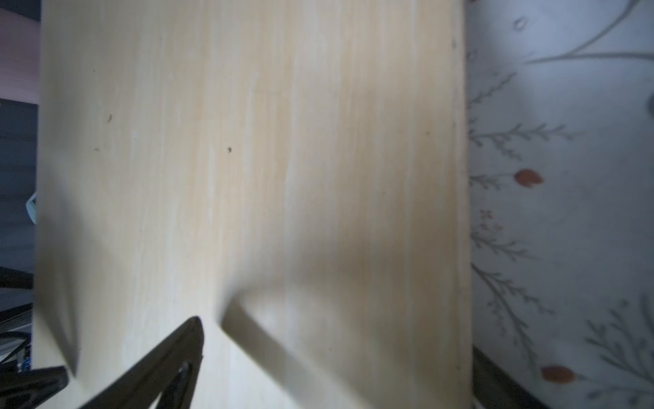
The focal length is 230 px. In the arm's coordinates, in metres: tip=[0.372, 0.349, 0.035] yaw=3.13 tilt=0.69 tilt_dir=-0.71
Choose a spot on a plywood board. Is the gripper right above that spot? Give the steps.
Plywood board: at (253, 176)
Where the gripper would land: (318, 331)
Gap right in the image: about -0.024 m
Gap up in the image: about 0.060 m
Image right, in the arm's axes = (cos(yaw), sin(yaw)) = (cos(3.13), sin(3.13)) = (-1.000, 0.012)
Image up, in the arm's axes = (-sin(yaw), cos(yaw)) = (-0.012, -1.000)
Move = gap right * image right + gap up * image up = -0.024 * (-1.000, 0.012) + 0.060 * (-0.012, -1.000) = (0.023, -0.060) m
Goal = tip + move = (0.372, 0.349) + (0.023, -0.060) = (0.395, 0.289) m
Distance to move = sqrt(0.023^2 + (-0.060)^2) = 0.064 m
Lined up (within 0.02 m)? 0.064 >= 0.02, so no
